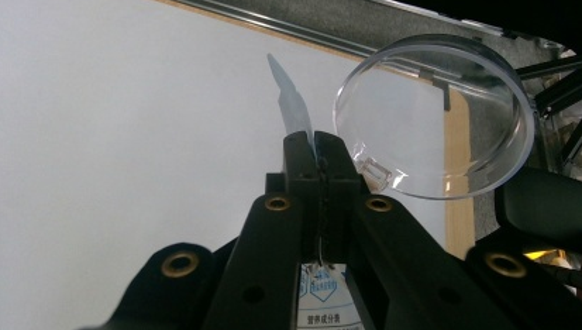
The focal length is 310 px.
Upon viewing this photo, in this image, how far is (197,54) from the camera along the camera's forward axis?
30.7cm

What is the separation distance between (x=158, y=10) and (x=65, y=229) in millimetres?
232

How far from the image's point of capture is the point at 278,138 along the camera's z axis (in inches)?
11.33

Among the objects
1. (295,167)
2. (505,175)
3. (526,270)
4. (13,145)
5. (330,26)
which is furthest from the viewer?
(330,26)

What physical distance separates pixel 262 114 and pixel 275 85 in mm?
39

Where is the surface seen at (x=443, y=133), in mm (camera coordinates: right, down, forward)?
(157, -33, 315)

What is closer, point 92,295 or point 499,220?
point 92,295

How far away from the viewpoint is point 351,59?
345mm

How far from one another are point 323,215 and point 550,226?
39.1 cm

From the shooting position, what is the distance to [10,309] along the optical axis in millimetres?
199

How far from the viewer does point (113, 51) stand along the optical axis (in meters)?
0.289

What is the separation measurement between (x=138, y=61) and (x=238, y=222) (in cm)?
18.3

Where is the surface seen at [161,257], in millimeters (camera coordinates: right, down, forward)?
(-27, 19, 63)

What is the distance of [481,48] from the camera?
109mm

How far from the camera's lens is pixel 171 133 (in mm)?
268

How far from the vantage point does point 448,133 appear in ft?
1.043

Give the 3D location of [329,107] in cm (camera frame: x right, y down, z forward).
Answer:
(3.9, -5.8, 31.3)

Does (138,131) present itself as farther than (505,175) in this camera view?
Yes

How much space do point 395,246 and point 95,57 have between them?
12.67 inches

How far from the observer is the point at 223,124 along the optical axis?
11.09 inches

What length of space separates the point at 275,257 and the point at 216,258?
15 mm

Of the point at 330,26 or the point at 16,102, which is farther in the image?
the point at 330,26

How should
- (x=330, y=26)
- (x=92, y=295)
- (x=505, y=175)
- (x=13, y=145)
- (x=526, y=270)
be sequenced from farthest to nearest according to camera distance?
(x=330, y=26) → (x=13, y=145) → (x=92, y=295) → (x=505, y=175) → (x=526, y=270)
